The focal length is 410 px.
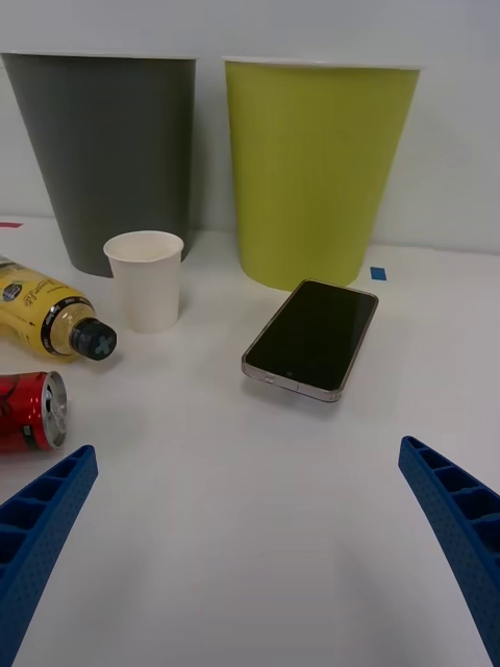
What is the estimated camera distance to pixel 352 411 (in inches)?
12.76

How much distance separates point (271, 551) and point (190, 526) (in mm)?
49

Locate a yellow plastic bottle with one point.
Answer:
[48, 309]

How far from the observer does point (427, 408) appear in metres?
0.33

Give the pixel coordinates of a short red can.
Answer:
(29, 411)

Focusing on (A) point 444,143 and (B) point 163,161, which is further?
(A) point 444,143

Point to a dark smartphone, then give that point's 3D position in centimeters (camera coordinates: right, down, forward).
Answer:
[314,340], at (5.4, 0.5, 33.6)

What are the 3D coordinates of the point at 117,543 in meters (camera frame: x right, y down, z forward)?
(-0.075, 0.119, 0.230)

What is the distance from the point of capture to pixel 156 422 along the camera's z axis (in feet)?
1.01

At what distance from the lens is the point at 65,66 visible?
36.0 cm

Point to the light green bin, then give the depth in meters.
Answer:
(314,166), 0.393 meters

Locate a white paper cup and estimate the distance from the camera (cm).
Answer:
(146, 279), 36.1 cm

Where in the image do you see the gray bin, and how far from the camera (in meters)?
[110,146], 0.410 meters

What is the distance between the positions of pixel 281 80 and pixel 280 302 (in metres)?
0.22

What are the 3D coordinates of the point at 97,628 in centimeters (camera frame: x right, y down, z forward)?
(-7.3, 14.3, 19.6)

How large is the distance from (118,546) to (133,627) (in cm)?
4.3

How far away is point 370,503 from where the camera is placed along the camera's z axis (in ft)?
0.84

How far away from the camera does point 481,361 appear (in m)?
0.38

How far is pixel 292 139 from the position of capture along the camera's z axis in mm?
380

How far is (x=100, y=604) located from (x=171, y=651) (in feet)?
0.14

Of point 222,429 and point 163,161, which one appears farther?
point 163,161

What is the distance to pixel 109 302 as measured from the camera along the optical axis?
1.484 feet

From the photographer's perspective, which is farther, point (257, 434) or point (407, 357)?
point (407, 357)
